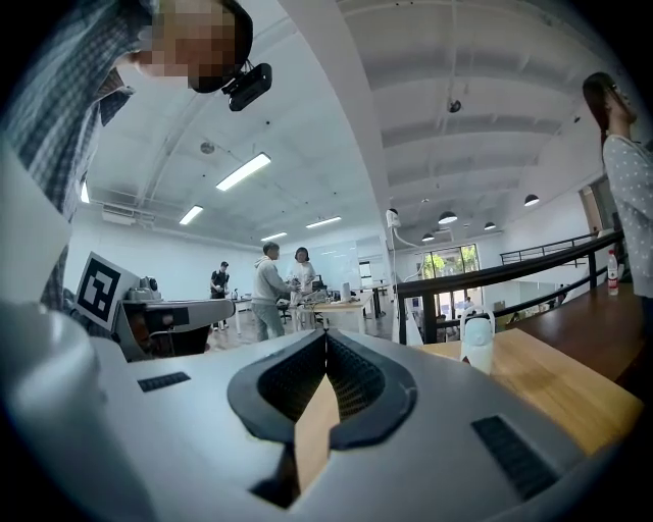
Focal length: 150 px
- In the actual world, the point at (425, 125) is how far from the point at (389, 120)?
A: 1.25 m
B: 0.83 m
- B: 0.83 m
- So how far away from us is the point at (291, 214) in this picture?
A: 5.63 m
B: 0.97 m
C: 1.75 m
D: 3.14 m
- A: 5.63 m
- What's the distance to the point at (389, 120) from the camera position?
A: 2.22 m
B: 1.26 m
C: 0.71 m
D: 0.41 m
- A: 2.22 m
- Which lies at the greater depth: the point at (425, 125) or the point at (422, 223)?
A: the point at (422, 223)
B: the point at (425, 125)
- A: the point at (422, 223)
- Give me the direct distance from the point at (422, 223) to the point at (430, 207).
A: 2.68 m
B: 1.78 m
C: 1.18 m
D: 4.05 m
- C: 1.18 m
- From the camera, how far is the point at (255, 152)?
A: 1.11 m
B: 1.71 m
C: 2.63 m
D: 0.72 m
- C: 2.63 m
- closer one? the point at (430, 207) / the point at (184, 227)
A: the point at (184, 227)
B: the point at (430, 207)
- A: the point at (184, 227)
